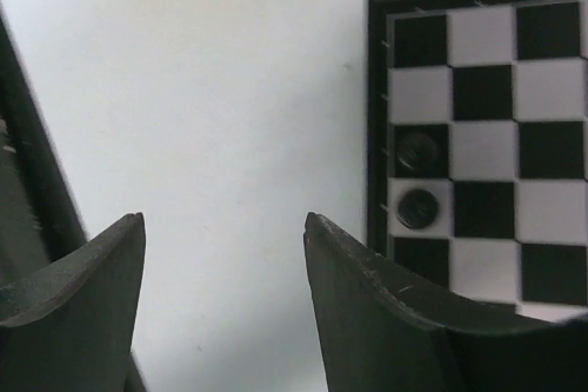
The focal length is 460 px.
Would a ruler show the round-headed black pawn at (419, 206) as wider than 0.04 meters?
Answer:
no
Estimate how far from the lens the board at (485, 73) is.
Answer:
0.278 meters
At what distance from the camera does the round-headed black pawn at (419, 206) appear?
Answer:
0.281 meters
